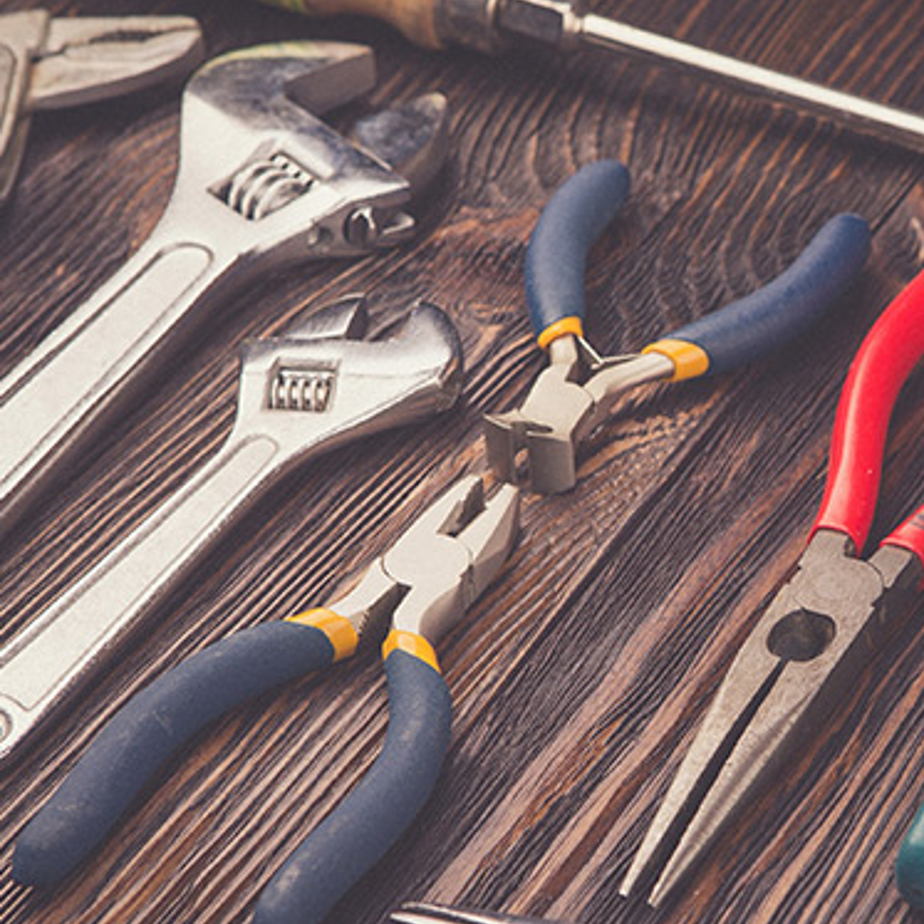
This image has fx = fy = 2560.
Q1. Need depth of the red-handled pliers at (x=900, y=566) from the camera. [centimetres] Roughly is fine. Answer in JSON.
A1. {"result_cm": 51}

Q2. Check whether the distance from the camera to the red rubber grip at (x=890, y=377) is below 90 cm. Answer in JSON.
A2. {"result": true}

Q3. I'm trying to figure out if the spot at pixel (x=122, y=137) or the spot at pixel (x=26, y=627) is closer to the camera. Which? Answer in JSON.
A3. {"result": "spot at pixel (x=26, y=627)"}

